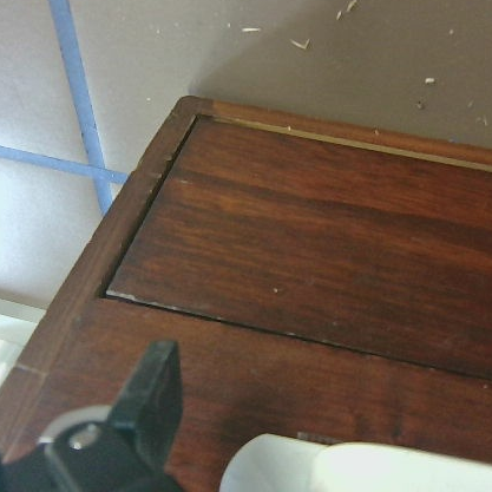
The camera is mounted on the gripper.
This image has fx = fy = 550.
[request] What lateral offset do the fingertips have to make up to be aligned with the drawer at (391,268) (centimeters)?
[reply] right by 1.9 cm
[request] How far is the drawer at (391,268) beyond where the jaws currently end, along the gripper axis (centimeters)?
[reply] 4.5 cm
